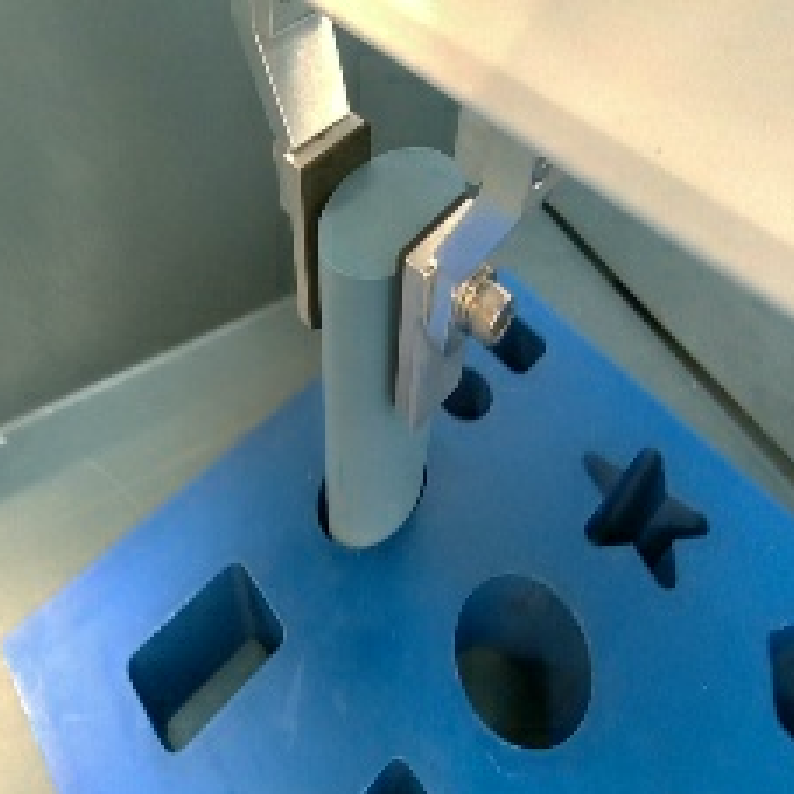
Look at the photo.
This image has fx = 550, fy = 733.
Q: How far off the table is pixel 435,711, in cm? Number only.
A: 4.9
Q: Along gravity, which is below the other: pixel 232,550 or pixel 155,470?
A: pixel 155,470
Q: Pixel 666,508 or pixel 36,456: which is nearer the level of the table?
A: pixel 36,456
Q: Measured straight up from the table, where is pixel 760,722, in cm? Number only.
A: 5.0
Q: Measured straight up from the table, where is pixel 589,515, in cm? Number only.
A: 5.0
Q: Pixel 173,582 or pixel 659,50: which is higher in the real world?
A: pixel 659,50
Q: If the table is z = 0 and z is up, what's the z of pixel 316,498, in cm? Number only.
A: 4.9
